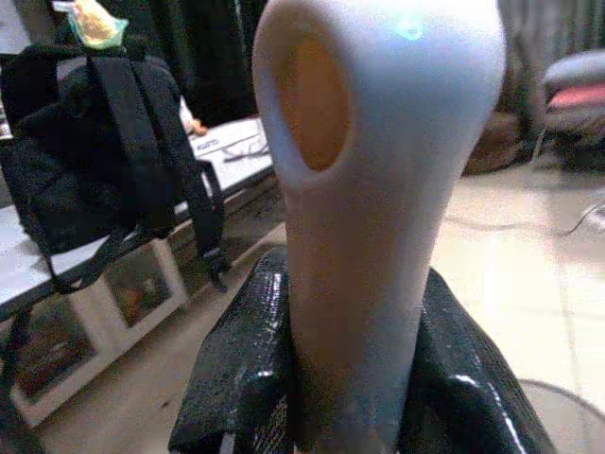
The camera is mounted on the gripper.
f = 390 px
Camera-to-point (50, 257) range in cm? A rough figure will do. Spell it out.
forty-eight centimetres

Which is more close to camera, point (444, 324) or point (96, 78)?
point (444, 324)

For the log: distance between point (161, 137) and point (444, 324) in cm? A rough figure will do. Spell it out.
forty-seven centimetres

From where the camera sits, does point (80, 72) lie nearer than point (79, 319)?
yes

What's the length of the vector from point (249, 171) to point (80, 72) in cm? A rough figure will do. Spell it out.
thirty-six centimetres

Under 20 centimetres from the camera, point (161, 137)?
no

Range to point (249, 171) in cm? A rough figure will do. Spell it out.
seventy-five centimetres

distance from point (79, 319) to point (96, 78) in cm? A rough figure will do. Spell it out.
eighty-six centimetres

